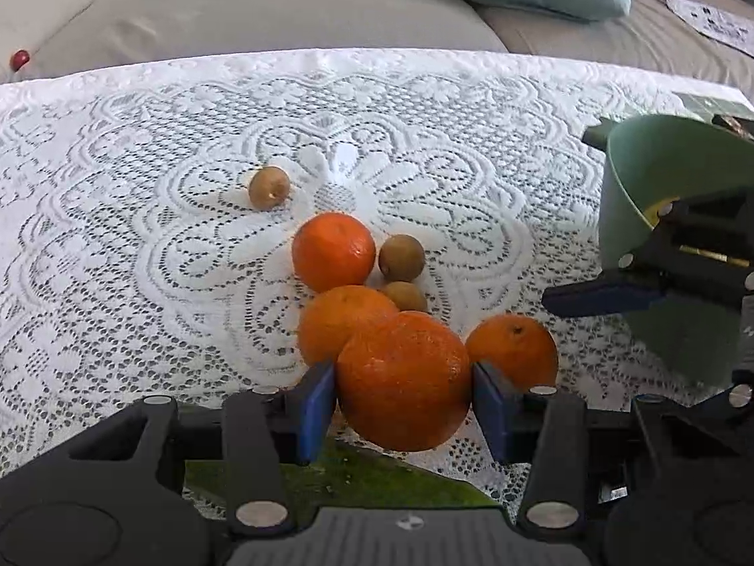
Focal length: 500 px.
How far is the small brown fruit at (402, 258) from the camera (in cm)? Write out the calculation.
Physical size ≈ 2.5 cm
Edges: (378, 258), (424, 258)
Size in pixels = 424 − 378 = 46 px
Distance from the camera = focal length × physical size ÷ size in pixels = 500 × 2.5 ÷ 46 = 27.2 cm
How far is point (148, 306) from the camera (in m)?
0.243
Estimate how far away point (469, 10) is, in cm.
72.4
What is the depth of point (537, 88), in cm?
49.7
